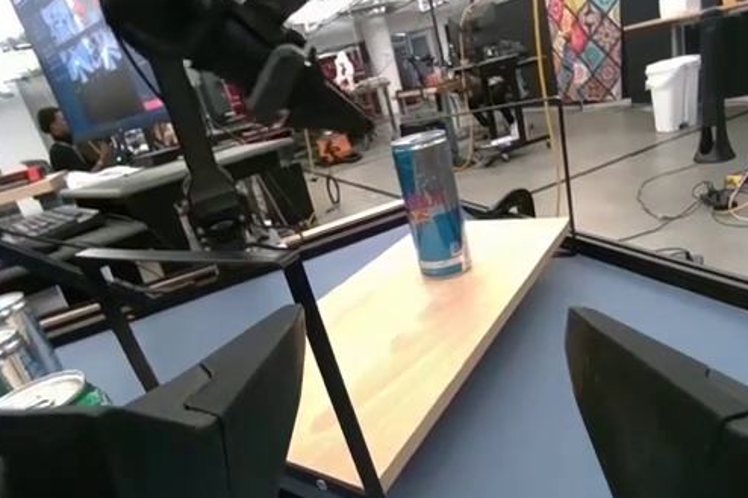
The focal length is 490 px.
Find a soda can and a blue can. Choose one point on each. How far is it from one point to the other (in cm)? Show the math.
Soda can: pixel (61, 391), depth ≈ 26.8 cm
Blue can: pixel (421, 150), depth ≈ 44.8 cm
Gap across the image ≈ 26.9 cm
Depth gap = 44.8 − 26.8 = 18.0 cm
Total distance = √(gap across the image² + depth gap²) = √(26.9² + 18.0²) = 32.4 cm
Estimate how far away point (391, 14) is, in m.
4.186
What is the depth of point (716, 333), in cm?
37.5
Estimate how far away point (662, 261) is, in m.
0.476
